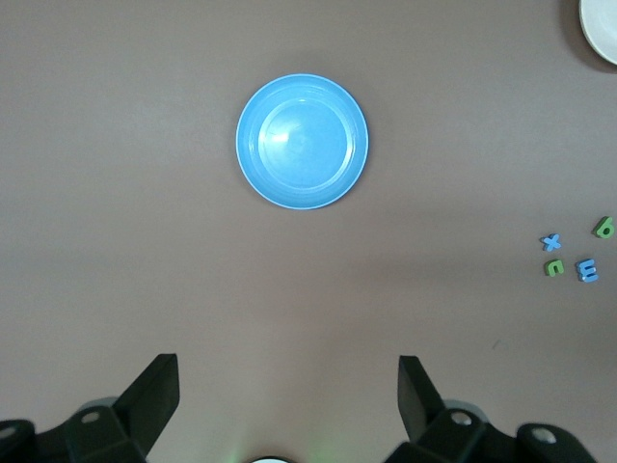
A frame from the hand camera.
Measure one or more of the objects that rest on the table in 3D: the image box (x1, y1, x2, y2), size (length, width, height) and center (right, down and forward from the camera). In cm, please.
blue plate: [236, 74, 368, 209]; [19.5, 19.4, 2.1]; [-1.0, -13.5, 57.8] cm

